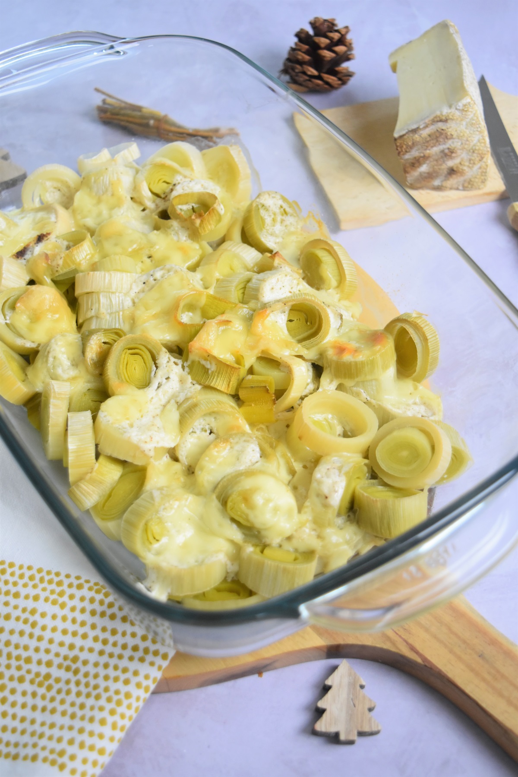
[request] Are the camera and the surface at (89, 129) separated by more than 46 inches?
A. No
B. Yes
[reply] A.
[request] Could you work out the distance between the bundle of twigs at (153, 121) and the pine cone at (319, 58)?
A. 6 inches
B. 23 inches
C. 12 inches
D. 44 inches
[reply] A.
[request] What's the depth to the cheese wedge?
A. 6 inches
B. 12 inches
C. 23 inches
D. 43 inches
[reply] C.
[request] what depth is the wooden christmas tree ornament at
A. 18 inches
B. 5 inches
C. 9 inches
D. 2 inches
[reply] A.
[request] What is the direct line distance between the cheese wedge at (439, 113) and the surface at (57, 184)?
A. 9 inches
B. 4 inches
[reply] A.
